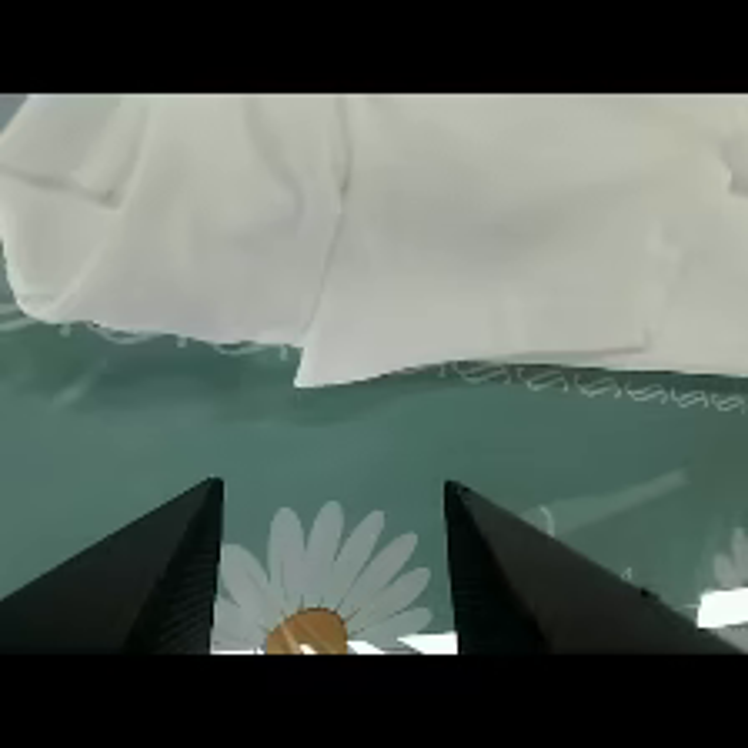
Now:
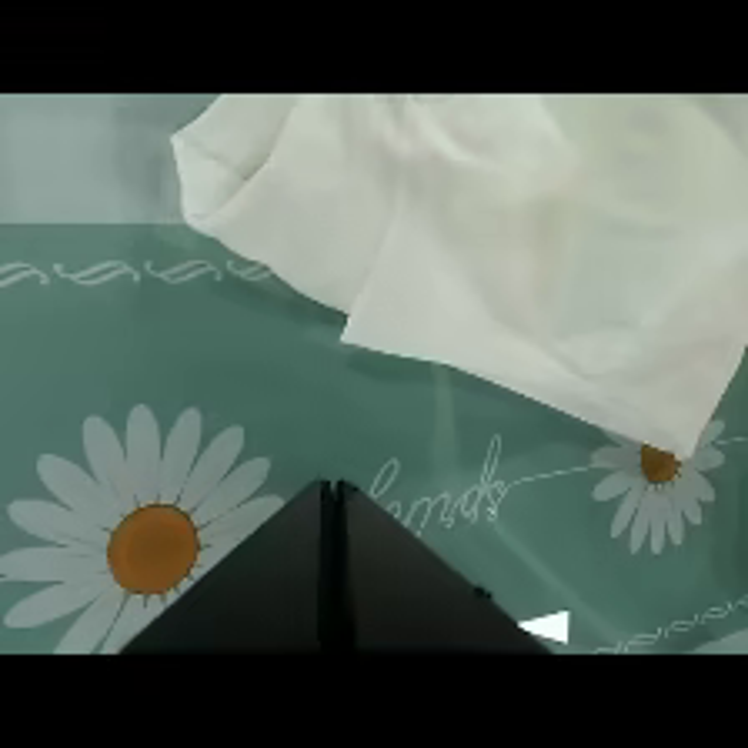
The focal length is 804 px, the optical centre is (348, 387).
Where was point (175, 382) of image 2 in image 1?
[371, 481]
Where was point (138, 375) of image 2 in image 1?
[340, 470]
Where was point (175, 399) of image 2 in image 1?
[367, 499]
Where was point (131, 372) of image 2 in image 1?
[335, 466]
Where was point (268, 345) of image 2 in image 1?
[464, 453]
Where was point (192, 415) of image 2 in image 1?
[377, 518]
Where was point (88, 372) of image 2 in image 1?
[295, 461]
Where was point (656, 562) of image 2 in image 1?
out of view
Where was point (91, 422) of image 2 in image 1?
[284, 515]
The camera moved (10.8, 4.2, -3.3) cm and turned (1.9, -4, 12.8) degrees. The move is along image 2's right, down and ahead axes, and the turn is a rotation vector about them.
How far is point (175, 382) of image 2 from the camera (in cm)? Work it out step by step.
Same point in image 1: (371, 481)
Lens distortion: small
Corrected for the turn = (371, 481) rotated by (-1.9, 4, -12.8) degrees = (451, 495)
Disparity in x = 451 - 175 = 276 px
Pixels from centre = 451 - 348 = 103 px
Depth = (focal length * move right - pixels from centre * move ahead) / disparity = (804 * 10.8 - 103 * (-3.3)) / 276 = (8683.2 - (-339.9)) / 276 = 9023.1 / 276 = 32.7 cm
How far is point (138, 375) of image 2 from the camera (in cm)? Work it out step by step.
Same point in image 1: (340, 470)
Lens distortion: small
Corrected for the turn = (340, 470) rotated by (-1.9, 4, -12.8) degrees = (418, 491)
Disparity in x = 418 - 138 = 280 px
Pixels from centre = 418 - 348 = 70 px
Depth = (focal length * move right - pixels from centre * move ahead) / disparity = (804 * 10.8 - 70 * (-3.3)) / 280 = (8683.2 - (-231)) / 280 = 8914.2 / 280 = 31.8 cm
